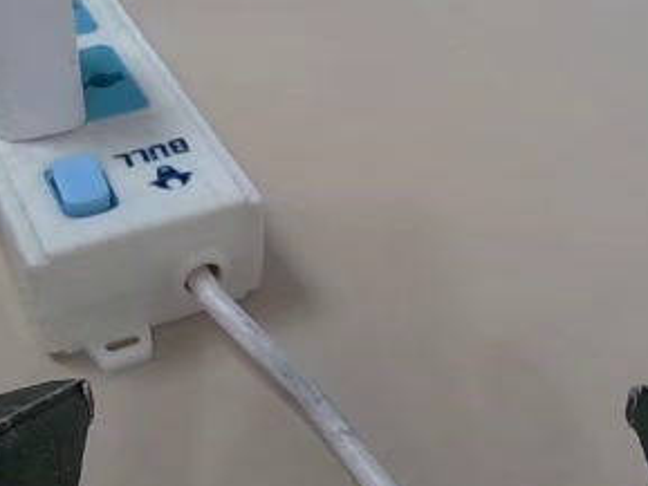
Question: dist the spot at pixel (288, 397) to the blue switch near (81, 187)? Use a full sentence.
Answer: The distance of the spot at pixel (288, 397) from the blue switch near (81, 187) is about 6.5 cm.

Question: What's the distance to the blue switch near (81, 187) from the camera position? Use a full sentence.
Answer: The blue switch near (81, 187) lies at roughly 18.8 cm from the camera.

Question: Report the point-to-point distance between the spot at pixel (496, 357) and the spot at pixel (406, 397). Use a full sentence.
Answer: The straight-line distance between the spot at pixel (496, 357) and the spot at pixel (406, 397) is 2.5 cm.

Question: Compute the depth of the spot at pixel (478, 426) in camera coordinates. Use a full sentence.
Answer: The distance from the camera to the spot at pixel (478, 426) comes out to 19.3 cm.

